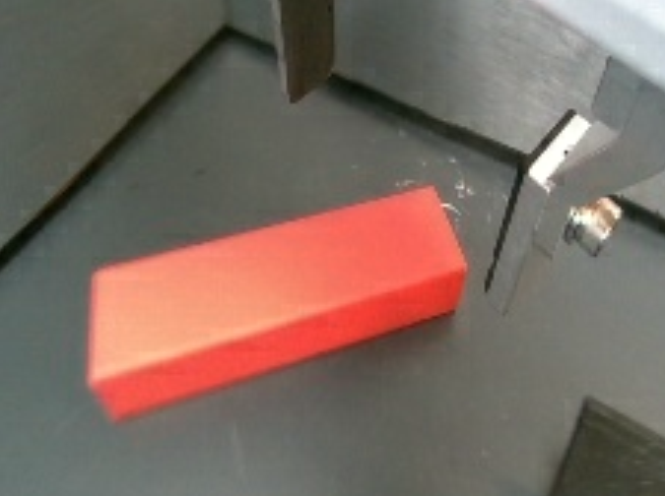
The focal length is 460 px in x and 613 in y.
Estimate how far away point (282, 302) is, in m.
0.185
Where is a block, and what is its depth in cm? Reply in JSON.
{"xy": [193, 320], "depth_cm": 17.9}
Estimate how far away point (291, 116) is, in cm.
28.0
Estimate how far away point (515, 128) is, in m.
0.263
